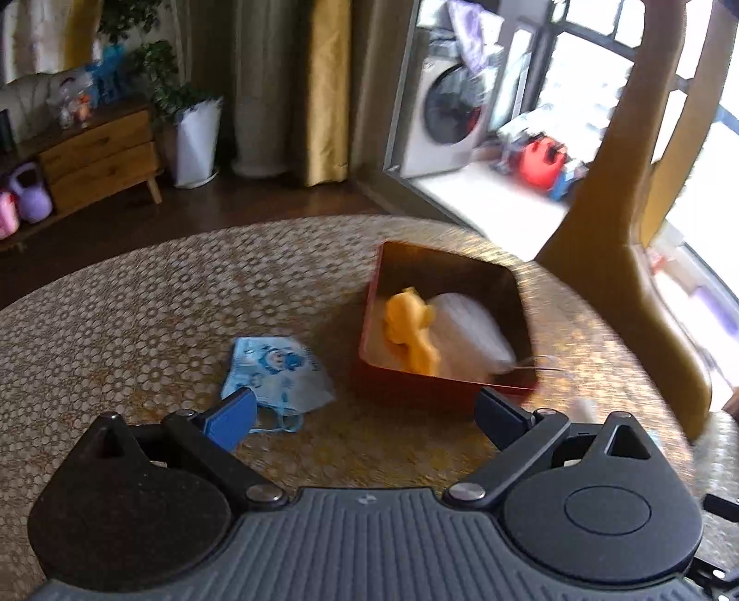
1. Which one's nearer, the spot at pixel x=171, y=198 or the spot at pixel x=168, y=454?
spot at pixel x=168, y=454
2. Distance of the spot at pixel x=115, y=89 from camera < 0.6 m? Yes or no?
no
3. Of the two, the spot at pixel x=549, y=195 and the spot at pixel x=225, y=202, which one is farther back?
spot at pixel x=549, y=195
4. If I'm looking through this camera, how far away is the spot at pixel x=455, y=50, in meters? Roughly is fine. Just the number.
1.3
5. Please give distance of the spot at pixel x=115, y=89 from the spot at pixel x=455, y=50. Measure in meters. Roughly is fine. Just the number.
1.6
